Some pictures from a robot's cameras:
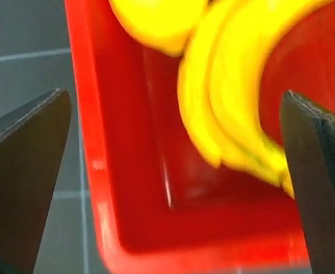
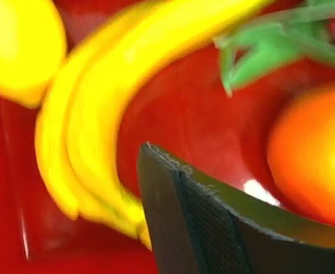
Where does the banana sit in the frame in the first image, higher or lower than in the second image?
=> higher
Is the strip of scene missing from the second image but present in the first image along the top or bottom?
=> bottom
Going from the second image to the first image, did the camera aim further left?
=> yes
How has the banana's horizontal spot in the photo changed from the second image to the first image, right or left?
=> right
